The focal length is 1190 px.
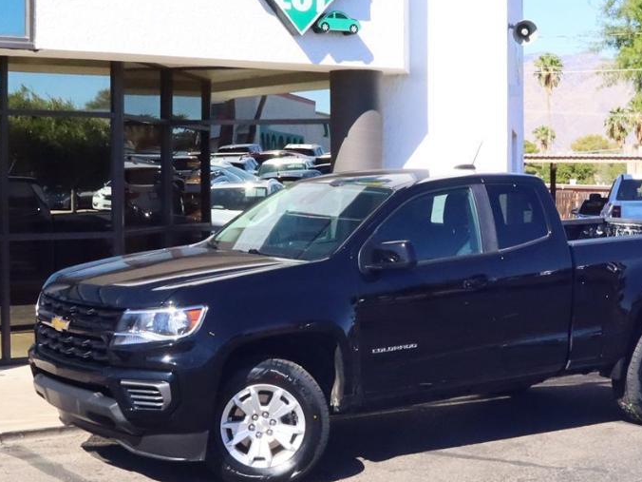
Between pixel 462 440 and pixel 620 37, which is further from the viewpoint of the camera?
pixel 620 37

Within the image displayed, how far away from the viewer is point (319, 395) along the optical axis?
739 centimetres

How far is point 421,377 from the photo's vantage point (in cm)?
784

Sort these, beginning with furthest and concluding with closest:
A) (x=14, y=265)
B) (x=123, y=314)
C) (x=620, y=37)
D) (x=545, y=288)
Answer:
(x=620, y=37) > (x=14, y=265) > (x=545, y=288) > (x=123, y=314)

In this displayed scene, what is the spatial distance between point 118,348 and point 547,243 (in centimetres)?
325

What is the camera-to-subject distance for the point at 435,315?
310 inches

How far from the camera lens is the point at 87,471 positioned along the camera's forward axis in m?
7.77

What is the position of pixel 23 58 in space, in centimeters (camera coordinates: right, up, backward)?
(-288, 177, -1155)

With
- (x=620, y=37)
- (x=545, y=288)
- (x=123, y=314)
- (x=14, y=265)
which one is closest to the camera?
(x=123, y=314)

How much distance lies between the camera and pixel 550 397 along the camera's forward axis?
10340mm

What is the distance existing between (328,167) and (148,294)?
7.06m

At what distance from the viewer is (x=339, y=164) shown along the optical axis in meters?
13.4

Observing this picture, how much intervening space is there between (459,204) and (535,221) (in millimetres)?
642

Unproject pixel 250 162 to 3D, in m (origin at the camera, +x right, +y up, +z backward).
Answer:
(-0.85, 0.94, -14.21)

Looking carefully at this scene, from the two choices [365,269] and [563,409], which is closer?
[365,269]

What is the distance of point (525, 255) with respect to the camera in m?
8.38

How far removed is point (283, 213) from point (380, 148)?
5001 mm

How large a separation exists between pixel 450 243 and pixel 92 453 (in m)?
2.86

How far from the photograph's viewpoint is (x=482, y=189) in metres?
8.47

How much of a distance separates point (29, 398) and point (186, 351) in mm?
3439

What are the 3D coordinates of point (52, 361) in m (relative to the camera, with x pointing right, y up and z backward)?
(-1.70, -0.76, -7.59)

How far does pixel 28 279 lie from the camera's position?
11868 mm
